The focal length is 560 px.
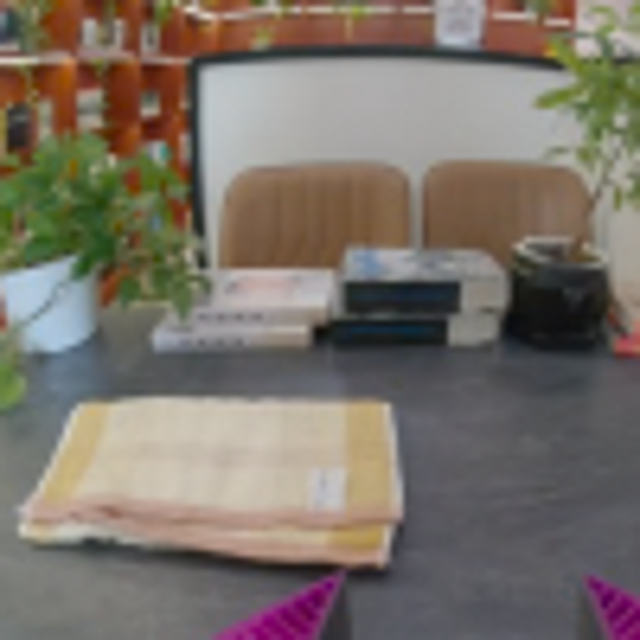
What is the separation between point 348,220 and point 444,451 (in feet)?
2.54

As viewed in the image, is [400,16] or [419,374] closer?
[419,374]

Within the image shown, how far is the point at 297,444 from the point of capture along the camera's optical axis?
49.2 cm

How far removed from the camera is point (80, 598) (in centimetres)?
35.5

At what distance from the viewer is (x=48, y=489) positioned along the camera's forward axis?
444 millimetres

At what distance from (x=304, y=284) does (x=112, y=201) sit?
0.946 ft

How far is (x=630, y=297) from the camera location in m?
0.70

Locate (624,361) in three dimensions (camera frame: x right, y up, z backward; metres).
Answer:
(0.375, -0.048, -0.624)

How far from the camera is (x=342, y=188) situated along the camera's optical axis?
1.18 meters

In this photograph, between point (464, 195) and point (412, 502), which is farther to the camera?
point (464, 195)

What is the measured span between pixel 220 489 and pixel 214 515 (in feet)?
0.10

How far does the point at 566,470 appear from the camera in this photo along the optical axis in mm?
450

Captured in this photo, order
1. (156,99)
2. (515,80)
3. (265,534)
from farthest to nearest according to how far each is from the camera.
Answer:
(156,99), (515,80), (265,534)

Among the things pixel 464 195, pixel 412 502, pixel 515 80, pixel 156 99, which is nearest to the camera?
pixel 412 502

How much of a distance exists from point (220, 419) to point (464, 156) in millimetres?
1394

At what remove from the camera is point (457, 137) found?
1.65 m

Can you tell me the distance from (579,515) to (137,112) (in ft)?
11.23

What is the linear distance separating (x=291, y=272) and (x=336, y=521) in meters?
0.47

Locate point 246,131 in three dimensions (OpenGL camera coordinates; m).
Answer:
(-0.254, 0.590, -1.695)

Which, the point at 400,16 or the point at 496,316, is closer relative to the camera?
the point at 496,316

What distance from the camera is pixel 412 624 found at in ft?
1.07

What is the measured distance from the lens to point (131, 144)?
324.6cm

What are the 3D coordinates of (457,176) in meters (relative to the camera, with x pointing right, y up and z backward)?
(0.298, 0.329, -1.210)
